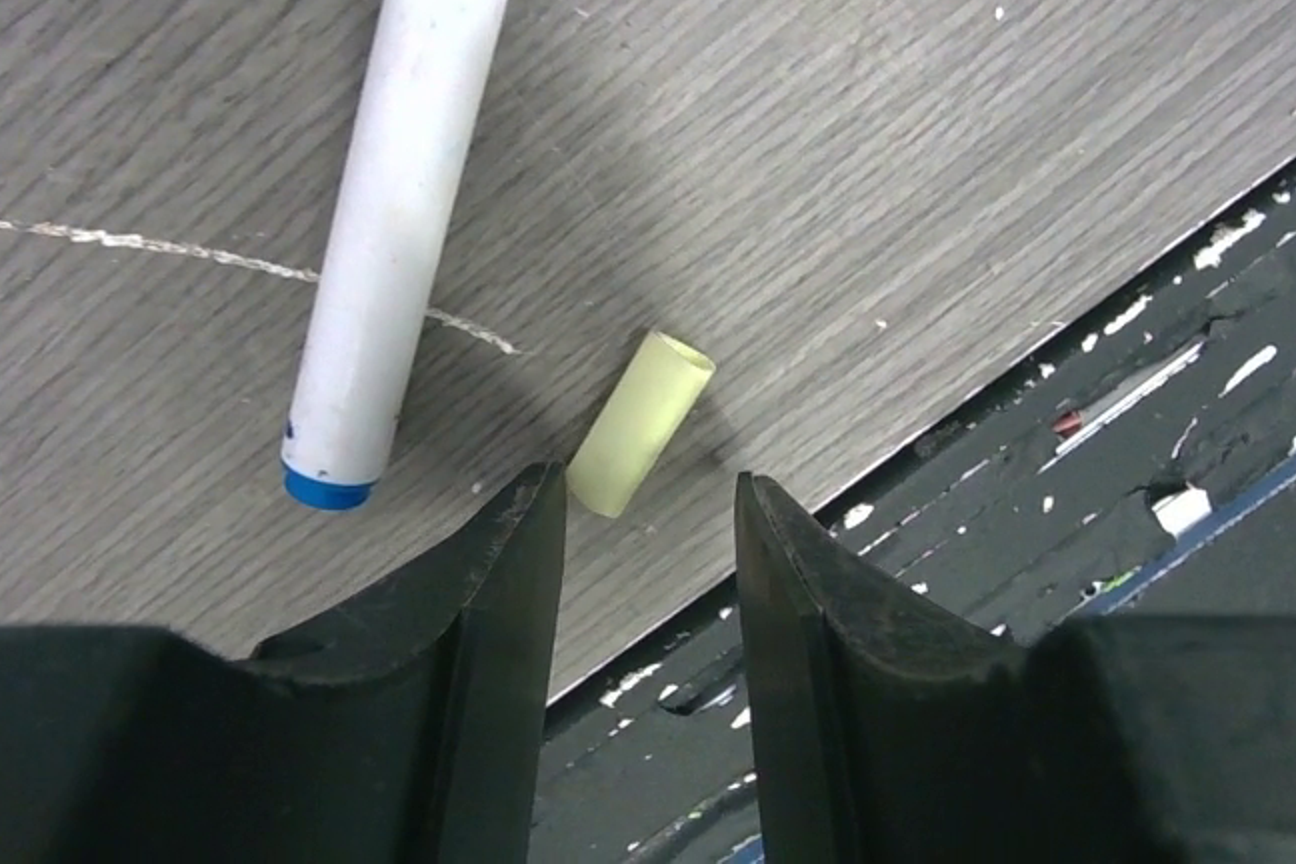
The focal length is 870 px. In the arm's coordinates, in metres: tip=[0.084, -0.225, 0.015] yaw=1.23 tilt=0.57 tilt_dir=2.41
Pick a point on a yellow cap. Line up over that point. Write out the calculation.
Yellow cap: pixel (667, 375)
Going straight down, the gripper lands at: (642, 490)
Offset right in the image ≈ 0.004 m
Offset up in the image ≈ 0.021 m
Image right, in the arm's axes = (cos(yaw), sin(yaw)) = (cos(1.23), sin(1.23)) = (0.334, 0.942)
Image up, in the arm's axes = (-sin(yaw), cos(yaw)) = (-0.942, 0.334)
Move = offset right × image right + offset up × image up = 0.004 × (0.334, 0.942) + 0.021 × (-0.942, 0.334) = (-0.018, 0.011) m
Goal = tip + move = (0.084, -0.225) + (-0.018, 0.011) = (0.066, -0.214) m
Distance to move = √((-0.018)² + 0.011²) = 0.021 m
Already lined up (within 0.02 m)? 0.021 ≥ 0.02, so no
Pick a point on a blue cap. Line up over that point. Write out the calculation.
Blue cap: pixel (325, 495)
Going straight down, the gripper lands at: (642, 490)
Offset right in the image ≈ -0.050 m
Offset up in the image ≈ 0.010 m
Image right, in the arm's axes = (cos(yaw), sin(yaw)) = (cos(1.23), sin(1.23)) = (0.334, 0.942)
Image up, in the arm's axes = (-sin(yaw), cos(yaw)) = (-0.942, 0.334)
Move = offset right × image right + offset up × image up = -0.050 × (0.334, 0.942) + 0.010 × (-0.942, 0.334) = (-0.026, -0.044) m
Goal = tip + move = (0.084, -0.225) + (-0.026, -0.044) = (0.058, -0.269) m
Distance to move = √((-0.026)² + (-0.044)²) = 0.051 m
Already lined up (within 0.02 m)? 0.051 ≥ 0.02, so no
